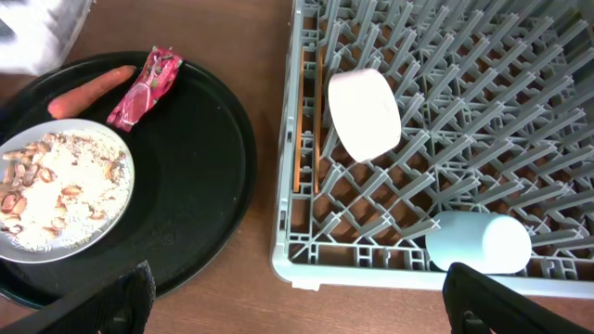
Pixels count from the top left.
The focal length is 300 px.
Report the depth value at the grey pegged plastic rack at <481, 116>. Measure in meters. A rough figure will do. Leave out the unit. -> 0.43
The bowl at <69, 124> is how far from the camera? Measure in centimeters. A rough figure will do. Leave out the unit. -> 41
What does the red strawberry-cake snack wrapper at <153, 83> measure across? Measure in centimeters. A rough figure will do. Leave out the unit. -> 4
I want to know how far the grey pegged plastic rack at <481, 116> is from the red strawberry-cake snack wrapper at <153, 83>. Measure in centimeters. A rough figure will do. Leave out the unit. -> 47
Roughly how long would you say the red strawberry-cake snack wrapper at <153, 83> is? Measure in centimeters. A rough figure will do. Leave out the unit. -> 14
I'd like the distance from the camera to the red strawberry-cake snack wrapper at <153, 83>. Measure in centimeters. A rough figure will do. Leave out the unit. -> 44
